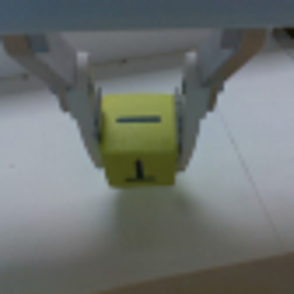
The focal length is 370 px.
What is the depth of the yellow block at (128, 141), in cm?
17.4
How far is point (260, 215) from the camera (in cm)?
20.3
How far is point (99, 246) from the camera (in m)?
0.20
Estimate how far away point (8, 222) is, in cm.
20.9
